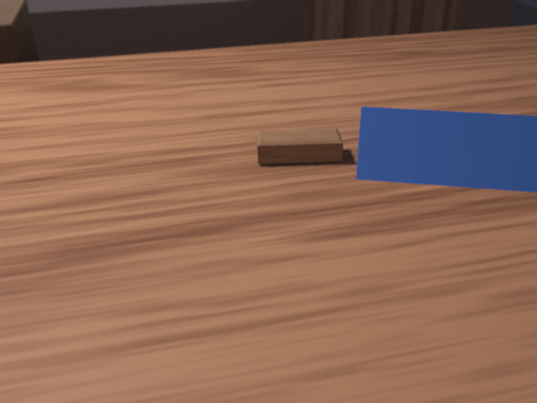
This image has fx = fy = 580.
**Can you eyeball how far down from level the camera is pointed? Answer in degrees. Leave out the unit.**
31

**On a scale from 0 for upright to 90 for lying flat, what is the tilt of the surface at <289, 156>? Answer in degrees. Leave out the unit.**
0

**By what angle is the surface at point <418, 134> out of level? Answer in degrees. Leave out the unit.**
12

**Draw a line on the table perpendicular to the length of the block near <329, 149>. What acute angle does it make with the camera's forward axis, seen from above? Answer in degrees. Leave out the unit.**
3

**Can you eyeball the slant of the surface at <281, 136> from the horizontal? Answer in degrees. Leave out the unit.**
0

